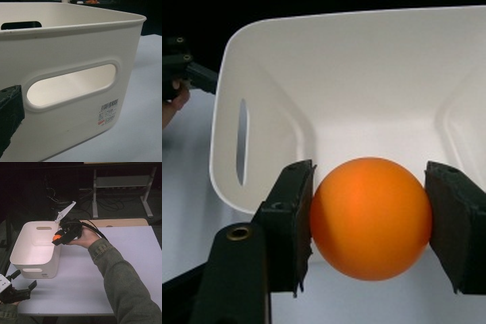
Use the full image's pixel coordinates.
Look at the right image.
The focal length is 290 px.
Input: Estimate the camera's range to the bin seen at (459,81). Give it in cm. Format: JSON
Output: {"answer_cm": 32.3}
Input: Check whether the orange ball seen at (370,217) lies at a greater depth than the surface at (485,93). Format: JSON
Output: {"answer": false}
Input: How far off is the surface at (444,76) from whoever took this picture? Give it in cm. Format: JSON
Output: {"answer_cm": 31.8}
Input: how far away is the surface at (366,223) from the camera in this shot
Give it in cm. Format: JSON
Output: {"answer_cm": 8.3}
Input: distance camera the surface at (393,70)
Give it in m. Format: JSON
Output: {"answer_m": 0.308}
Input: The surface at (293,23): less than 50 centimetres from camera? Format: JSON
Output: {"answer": true}
